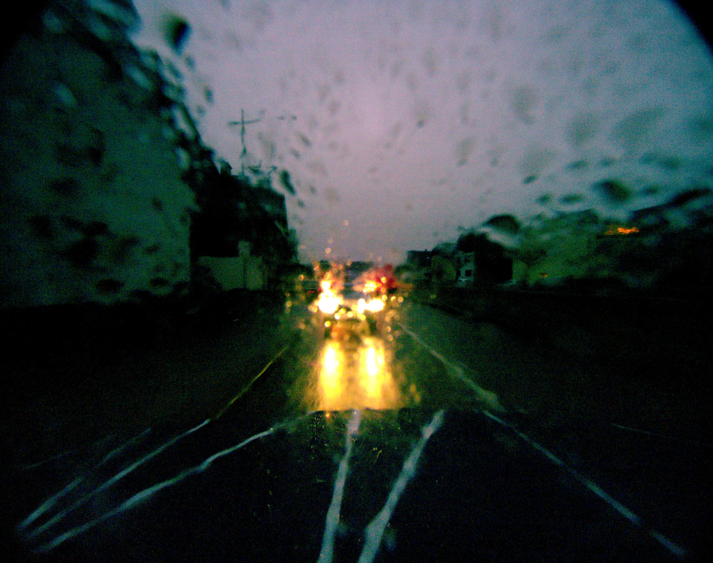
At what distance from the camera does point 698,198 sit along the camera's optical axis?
66.6ft

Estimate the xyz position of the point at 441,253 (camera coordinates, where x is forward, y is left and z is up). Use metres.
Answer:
(57.63, -19.21, 7.06)

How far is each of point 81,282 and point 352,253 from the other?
25.5ft

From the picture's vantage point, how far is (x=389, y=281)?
1869 cm

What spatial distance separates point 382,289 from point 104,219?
1478 centimetres

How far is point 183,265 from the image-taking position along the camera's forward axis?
11086mm

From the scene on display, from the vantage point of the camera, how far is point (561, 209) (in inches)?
1069

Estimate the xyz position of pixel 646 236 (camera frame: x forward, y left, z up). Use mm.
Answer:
(24493, -28178, 4668)

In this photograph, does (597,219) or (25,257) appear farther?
(597,219)

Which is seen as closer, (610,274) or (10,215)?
(10,215)

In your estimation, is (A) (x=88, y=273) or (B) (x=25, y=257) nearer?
(B) (x=25, y=257)

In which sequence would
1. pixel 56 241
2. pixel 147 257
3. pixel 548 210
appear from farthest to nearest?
pixel 548 210 > pixel 147 257 > pixel 56 241

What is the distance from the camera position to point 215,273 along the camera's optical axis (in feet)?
63.0

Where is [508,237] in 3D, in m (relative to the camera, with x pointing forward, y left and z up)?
(43.04, -25.81, 8.09)

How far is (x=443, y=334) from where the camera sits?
301 inches

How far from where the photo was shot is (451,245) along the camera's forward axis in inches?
2327

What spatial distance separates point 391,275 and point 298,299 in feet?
29.0

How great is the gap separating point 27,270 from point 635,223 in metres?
41.7

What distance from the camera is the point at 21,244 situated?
5.83 metres

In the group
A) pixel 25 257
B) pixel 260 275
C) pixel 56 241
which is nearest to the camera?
pixel 25 257

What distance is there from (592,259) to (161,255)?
1350 inches

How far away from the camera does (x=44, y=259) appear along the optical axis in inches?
247

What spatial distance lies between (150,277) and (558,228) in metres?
35.8
